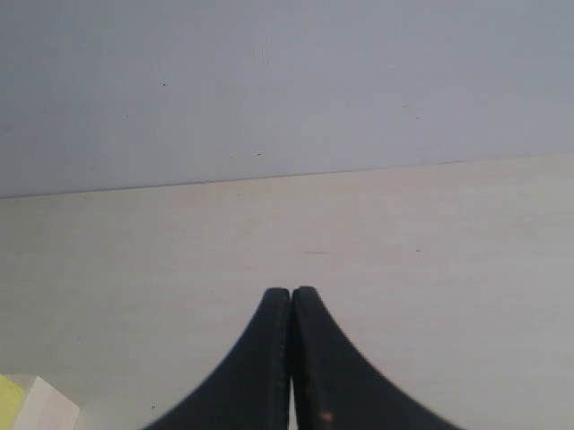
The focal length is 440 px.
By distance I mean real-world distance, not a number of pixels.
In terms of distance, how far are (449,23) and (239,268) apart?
360mm

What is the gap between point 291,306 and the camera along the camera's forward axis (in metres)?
0.103

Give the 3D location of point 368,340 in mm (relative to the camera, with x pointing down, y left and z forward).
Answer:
(144, -83, 447)

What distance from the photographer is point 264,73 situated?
525 mm

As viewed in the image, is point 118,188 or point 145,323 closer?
point 145,323

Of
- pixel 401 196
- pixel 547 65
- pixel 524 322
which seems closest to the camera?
pixel 524 322

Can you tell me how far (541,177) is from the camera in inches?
22.34

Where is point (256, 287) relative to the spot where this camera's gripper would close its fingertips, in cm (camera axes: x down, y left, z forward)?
(7.1, 3.5, 39.4)

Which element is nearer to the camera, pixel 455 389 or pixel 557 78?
pixel 455 389

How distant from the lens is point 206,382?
0.075 m

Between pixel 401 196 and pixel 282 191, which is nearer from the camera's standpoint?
pixel 401 196

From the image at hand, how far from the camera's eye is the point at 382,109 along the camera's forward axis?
21.77 inches

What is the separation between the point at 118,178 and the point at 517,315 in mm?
551

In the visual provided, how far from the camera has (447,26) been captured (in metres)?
0.472

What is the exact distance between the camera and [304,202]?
23.65 inches

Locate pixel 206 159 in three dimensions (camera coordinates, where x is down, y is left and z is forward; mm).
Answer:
(-54, 113, 630)

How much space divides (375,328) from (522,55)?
33.8 centimetres

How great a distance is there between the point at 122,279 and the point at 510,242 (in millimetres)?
464

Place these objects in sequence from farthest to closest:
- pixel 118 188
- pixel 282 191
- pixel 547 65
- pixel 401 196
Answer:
1. pixel 118 188
2. pixel 282 191
3. pixel 401 196
4. pixel 547 65

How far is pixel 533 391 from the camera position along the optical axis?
0.391 m

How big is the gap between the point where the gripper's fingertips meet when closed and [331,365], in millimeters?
42

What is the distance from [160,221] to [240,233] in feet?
0.407

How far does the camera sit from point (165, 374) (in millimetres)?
456

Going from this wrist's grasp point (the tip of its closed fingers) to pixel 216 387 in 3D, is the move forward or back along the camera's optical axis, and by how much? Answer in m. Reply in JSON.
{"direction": "back", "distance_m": 0.048}

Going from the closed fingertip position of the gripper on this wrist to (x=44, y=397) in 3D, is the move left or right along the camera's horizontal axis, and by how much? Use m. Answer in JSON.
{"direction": "left", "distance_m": 0.217}

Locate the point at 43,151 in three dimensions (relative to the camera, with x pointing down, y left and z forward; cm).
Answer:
(-6.6, 34.6, 63.7)

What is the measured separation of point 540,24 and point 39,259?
0.667m
